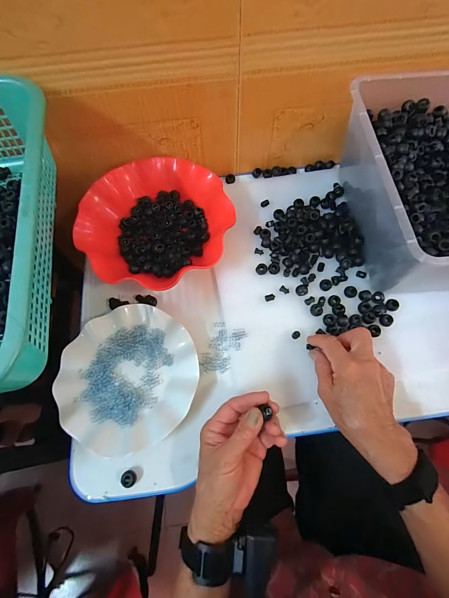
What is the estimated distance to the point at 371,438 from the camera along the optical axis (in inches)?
11.63

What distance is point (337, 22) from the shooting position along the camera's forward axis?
0.350 meters

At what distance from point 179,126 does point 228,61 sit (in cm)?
11.0

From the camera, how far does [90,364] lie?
1.300 feet

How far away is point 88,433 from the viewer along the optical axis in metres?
0.354

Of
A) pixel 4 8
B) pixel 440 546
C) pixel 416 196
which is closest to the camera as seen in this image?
pixel 440 546

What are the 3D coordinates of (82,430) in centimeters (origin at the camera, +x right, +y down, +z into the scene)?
(-17.6, 16.3, 35.7)

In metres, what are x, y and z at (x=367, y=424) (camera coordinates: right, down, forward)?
(0.148, 0.131, 0.298)

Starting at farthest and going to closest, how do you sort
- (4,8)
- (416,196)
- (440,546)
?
(416,196) → (4,8) → (440,546)

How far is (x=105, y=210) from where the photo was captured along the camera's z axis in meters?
0.460

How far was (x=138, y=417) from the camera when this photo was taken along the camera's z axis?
0.366 m

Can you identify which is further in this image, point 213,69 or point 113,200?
point 113,200

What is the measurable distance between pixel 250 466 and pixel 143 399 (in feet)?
0.510

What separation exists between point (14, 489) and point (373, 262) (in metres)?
1.198

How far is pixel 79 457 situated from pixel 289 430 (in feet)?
0.879

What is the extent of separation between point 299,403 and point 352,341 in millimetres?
106

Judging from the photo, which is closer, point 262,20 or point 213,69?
point 262,20

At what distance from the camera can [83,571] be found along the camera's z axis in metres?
0.897

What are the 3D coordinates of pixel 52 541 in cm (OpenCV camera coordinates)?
(-47.0, 66.4, 78.6)

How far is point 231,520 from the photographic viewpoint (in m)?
0.306

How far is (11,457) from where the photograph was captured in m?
0.977

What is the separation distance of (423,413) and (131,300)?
43.2 cm

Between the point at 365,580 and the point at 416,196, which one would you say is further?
the point at 416,196
